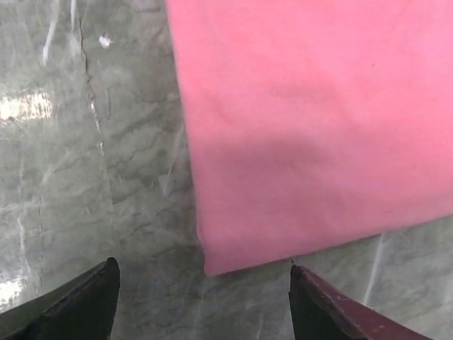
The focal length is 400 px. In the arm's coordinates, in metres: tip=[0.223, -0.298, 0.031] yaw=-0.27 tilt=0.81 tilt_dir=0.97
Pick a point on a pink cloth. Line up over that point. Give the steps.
Pink cloth: pixel (358, 107)
Where the gripper would land: (190, 261)
Gap right in the picture ~ 0.073 m
Gap up in the picture ~ 0.066 m
Picture right, in the arm's axes = (cos(yaw), sin(yaw)) = (cos(-0.27), sin(-0.27)) = (0.964, -0.267)
Picture up, in the arm's axes = (-sin(yaw), cos(yaw)) = (0.267, 0.964)
Move = gap right * picture right + gap up * picture up = 0.073 * (0.964, -0.267) + 0.066 * (0.267, 0.964) = (0.088, 0.044) m
New position = tip + move = (0.223, -0.298) + (0.088, 0.044) = (0.311, -0.254) m
Distance to move = sqrt(0.088**2 + 0.044**2) = 0.098 m
Lined up before the move (within 0.02 m)? 0.098 >= 0.02, so no
